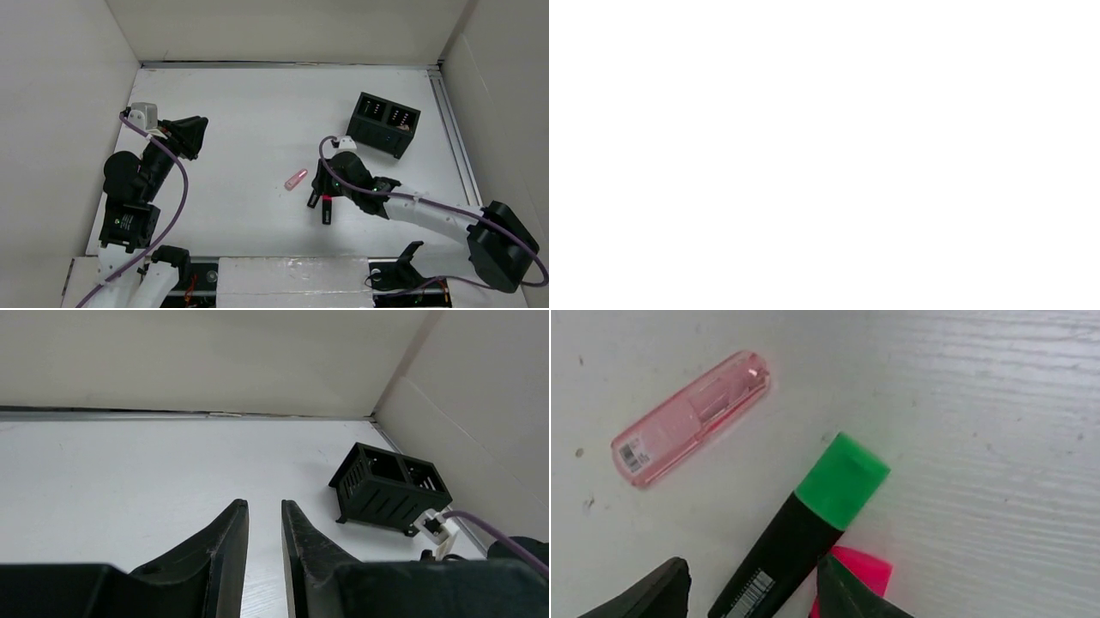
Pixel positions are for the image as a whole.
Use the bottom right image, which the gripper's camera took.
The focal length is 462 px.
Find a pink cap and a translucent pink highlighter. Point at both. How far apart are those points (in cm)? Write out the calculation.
Pink cap: at (868, 568), depth ≈ 18.5 cm
Translucent pink highlighter: at (691, 417), depth ≈ 21.0 cm
Difference across the image ≈ 10.0 cm
Depth difference = 21.0 − 18.5 = 2.5 cm
Straight-line distance = √(difference across the image² + depth difference²) = √(10.0² + 2.5²) = 10.3 cm
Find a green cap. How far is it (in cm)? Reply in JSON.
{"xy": [843, 482], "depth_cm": 17.9}
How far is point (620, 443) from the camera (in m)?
0.221
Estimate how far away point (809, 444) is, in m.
0.200
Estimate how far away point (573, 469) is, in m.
0.239
